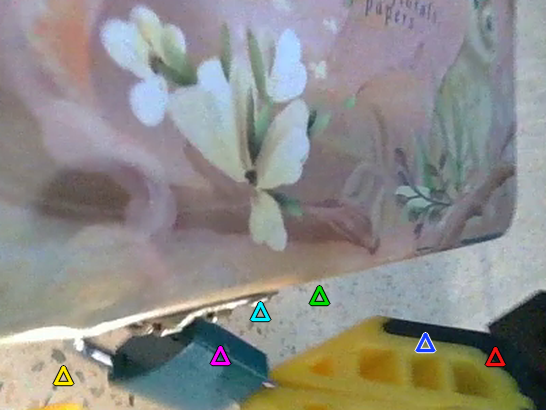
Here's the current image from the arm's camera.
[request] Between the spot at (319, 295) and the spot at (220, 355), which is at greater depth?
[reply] spot at (319, 295)
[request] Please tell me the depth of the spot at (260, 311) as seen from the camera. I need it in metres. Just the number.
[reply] 0.200
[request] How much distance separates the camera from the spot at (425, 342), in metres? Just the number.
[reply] 0.137
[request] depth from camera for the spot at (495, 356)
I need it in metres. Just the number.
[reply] 0.139
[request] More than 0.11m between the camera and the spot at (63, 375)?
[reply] Yes
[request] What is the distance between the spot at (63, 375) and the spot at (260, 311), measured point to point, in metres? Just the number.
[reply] 0.082
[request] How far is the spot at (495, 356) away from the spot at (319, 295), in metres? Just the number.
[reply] 0.099
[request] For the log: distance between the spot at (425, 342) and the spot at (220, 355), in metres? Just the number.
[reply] 0.060
